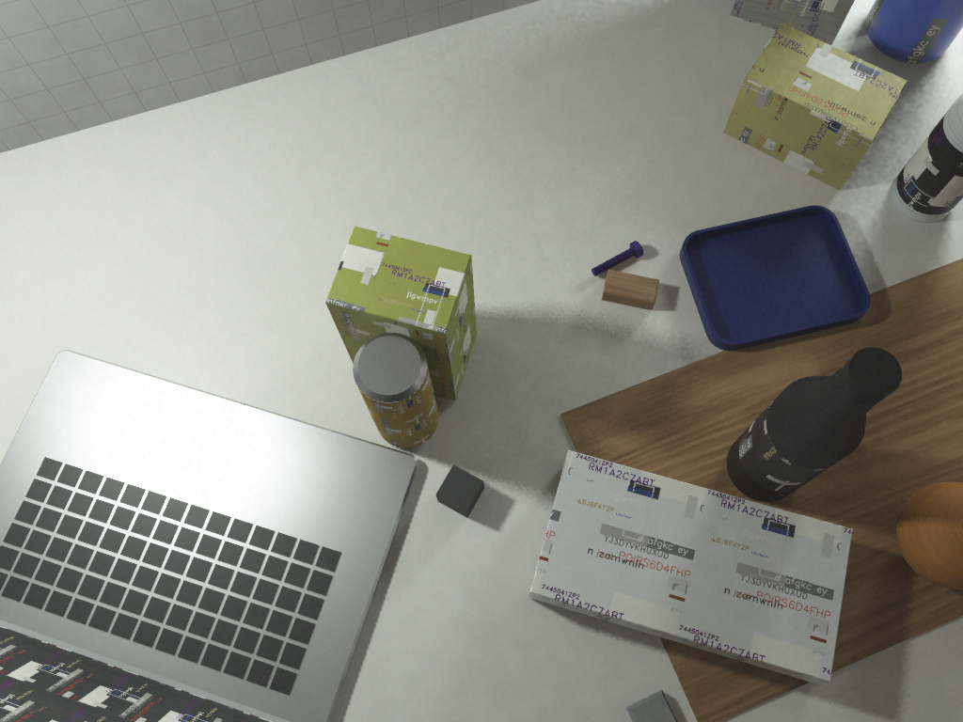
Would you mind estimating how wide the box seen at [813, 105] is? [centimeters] 11.9
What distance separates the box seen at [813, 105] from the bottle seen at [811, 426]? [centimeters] 32.9
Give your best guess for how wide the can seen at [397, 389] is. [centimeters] 4.8
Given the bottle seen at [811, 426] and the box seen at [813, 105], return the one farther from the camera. box
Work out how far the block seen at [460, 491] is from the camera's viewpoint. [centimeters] 69.5
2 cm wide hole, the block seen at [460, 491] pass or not No.
